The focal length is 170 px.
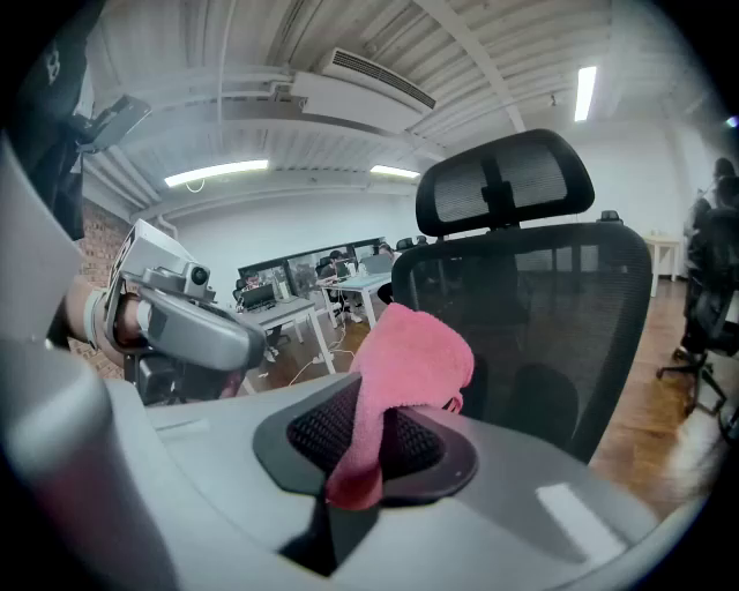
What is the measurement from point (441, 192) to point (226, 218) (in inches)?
143.01

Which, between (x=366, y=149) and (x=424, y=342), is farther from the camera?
(x=366, y=149)

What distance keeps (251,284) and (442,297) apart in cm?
228.0

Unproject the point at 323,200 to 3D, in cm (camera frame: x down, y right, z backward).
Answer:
(-198.9, -101.3, -349.9)

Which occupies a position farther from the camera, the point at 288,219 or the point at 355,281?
the point at 288,219

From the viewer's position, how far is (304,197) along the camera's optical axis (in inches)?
128.05

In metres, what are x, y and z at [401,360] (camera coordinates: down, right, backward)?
(0.039, 0.018, -0.093)

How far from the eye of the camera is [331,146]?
7.741ft

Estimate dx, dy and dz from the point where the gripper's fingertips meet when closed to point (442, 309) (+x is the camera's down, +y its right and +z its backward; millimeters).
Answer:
(-12, 164, -251)

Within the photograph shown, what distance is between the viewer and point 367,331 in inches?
93.18

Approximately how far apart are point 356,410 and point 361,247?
4.404 m

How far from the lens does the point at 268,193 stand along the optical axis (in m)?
2.468

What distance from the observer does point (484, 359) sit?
28.4 cm

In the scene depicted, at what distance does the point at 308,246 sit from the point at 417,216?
11.400 feet

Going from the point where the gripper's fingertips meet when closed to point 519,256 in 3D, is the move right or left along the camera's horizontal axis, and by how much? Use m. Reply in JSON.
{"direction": "right", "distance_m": 0.275}

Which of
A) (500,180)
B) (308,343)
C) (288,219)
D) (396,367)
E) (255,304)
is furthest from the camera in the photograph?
(288,219)

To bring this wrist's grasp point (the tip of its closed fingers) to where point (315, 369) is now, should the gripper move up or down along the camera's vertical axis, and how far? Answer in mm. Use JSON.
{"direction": "down", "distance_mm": 789}

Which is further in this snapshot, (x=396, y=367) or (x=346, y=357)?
(x=346, y=357)

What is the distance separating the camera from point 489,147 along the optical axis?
25.1cm

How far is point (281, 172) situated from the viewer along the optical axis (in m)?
2.531

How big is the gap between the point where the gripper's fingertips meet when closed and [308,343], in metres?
2.502

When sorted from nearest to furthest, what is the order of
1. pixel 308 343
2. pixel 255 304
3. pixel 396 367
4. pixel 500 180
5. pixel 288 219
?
pixel 396 367 → pixel 500 180 → pixel 255 304 → pixel 308 343 → pixel 288 219

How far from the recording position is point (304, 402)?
6.2 centimetres

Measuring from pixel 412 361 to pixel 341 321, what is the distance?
2.935 meters

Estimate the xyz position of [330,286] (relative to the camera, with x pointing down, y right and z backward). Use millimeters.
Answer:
(-52, -516, -2247)

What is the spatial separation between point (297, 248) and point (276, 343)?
194.7 cm

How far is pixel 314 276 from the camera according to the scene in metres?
3.684
